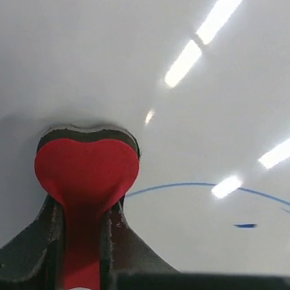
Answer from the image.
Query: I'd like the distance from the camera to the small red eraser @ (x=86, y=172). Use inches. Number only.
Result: 4.8
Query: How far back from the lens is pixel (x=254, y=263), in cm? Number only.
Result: 18.7
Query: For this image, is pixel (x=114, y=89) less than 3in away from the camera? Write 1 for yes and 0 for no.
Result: 0
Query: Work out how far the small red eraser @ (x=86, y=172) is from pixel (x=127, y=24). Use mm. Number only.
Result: 56
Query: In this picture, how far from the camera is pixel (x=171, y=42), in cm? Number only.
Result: 13.4
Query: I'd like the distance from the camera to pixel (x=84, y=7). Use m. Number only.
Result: 0.124
